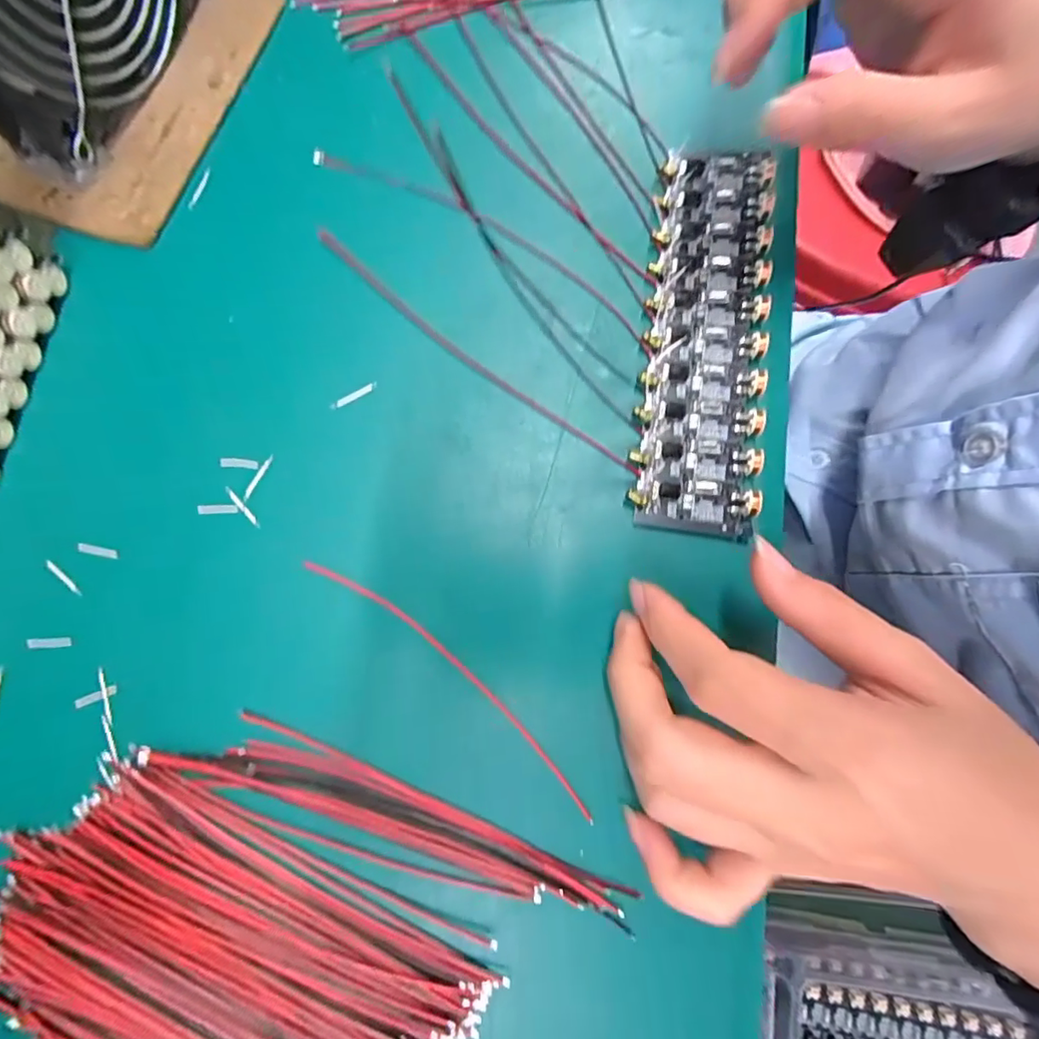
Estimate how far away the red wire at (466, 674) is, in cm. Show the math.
Edge pixels: (307, 560), (592, 817)
Real span: about 13.0 cm
Span in the image = sqrt((592 - 307)^2 + (817 - 560)^2) = 384 px
Focal length: about 540 px
Depth = focal length * real span / span in the image = 540 * 13.0 / 384 = 18.3 cm
